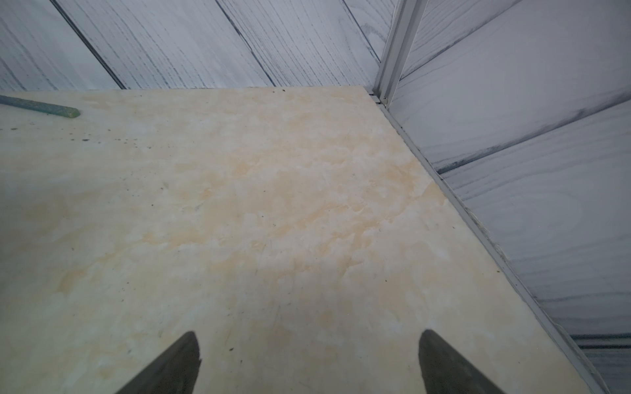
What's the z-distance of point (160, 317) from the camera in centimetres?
Approx. 15.1 centimeters.
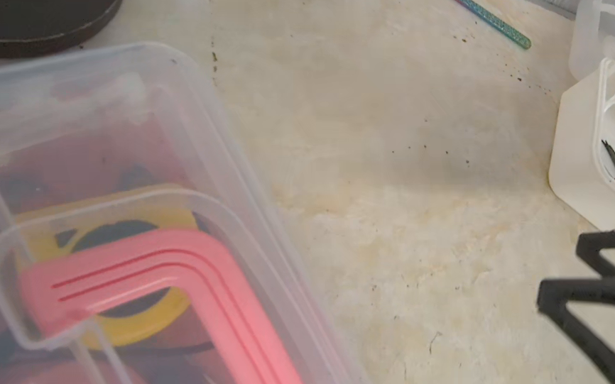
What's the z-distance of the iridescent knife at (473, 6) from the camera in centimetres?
Approx. 46.5 centimeters.
